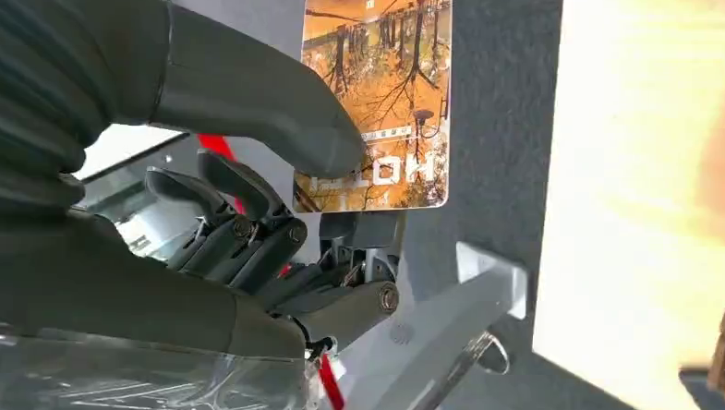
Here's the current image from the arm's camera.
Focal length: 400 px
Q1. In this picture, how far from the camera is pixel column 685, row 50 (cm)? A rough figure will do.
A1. roughly 26 centimetres

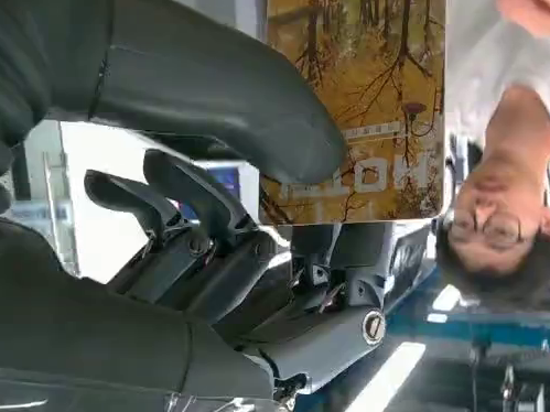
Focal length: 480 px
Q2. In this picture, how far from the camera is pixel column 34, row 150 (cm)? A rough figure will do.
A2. roughly 329 centimetres

